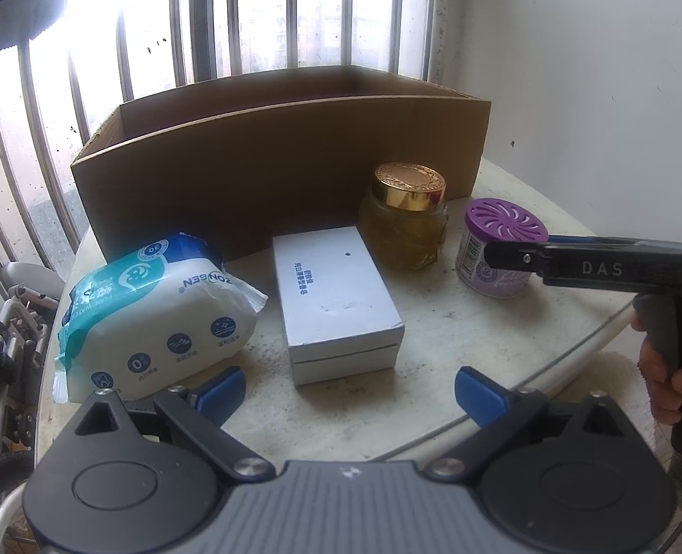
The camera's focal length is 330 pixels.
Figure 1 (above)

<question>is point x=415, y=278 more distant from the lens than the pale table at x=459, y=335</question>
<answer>yes</answer>
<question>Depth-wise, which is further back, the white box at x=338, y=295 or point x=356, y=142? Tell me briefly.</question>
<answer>Point x=356, y=142.</answer>
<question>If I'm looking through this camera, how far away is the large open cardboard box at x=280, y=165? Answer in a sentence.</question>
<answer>I'd say 250 mm.</answer>
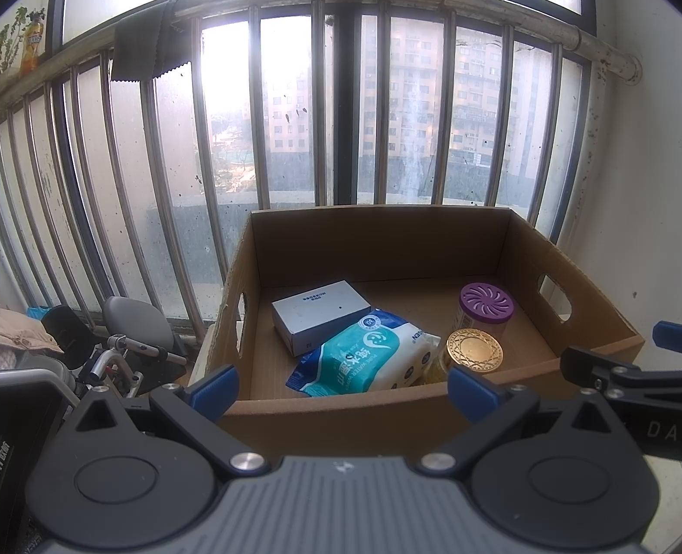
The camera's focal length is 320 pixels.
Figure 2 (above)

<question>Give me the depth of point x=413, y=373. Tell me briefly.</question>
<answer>Somewhere near 313 mm.</answer>
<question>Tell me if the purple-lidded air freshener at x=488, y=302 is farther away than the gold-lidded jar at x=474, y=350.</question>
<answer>yes</answer>
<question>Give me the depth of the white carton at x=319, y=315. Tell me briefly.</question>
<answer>379 mm or so.</answer>
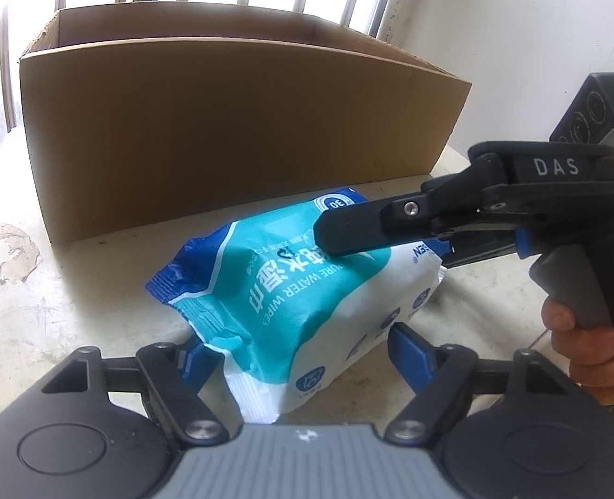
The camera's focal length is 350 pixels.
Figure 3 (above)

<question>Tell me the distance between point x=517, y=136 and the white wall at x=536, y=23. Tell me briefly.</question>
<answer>About 284 mm, straight-line.</answer>
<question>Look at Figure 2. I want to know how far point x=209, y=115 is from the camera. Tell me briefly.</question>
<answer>Looks like 616 mm.</answer>
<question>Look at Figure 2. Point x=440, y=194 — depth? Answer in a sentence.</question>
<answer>It's 696 mm away.</answer>
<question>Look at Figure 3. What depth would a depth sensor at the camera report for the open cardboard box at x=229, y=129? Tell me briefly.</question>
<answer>215 mm from the camera.</answer>
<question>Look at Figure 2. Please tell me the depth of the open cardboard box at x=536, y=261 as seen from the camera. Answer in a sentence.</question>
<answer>It's 419 mm away.</answer>
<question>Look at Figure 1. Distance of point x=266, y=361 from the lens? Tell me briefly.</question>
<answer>Depth: 206 mm.</answer>
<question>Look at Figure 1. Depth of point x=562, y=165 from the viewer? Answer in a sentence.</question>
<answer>The camera is 609 mm from point x=562, y=165.</answer>
